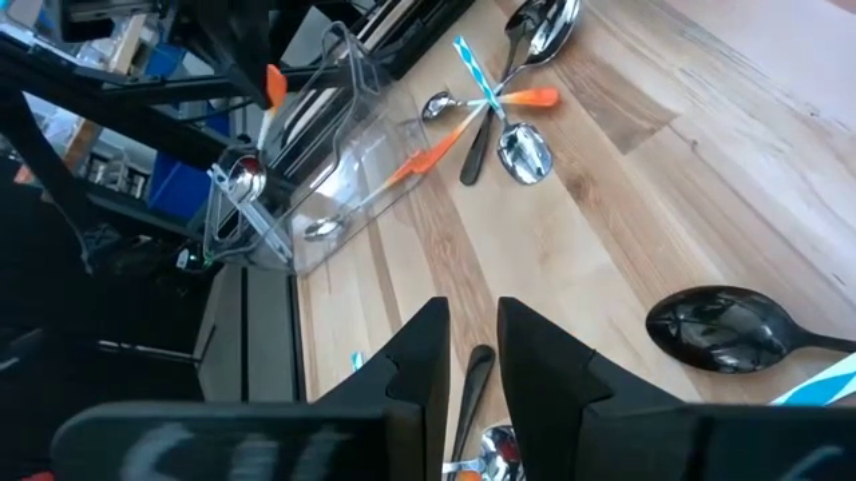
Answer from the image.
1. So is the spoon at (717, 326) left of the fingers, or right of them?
right
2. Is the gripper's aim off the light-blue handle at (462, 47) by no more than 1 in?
No
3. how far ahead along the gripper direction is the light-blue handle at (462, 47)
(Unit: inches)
13.6
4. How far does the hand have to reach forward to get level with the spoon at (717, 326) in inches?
3.4
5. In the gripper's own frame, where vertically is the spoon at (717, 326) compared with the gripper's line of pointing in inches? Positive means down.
2.2
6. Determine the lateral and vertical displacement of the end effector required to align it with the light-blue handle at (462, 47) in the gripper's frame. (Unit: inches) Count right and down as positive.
(0.6, -3.3)
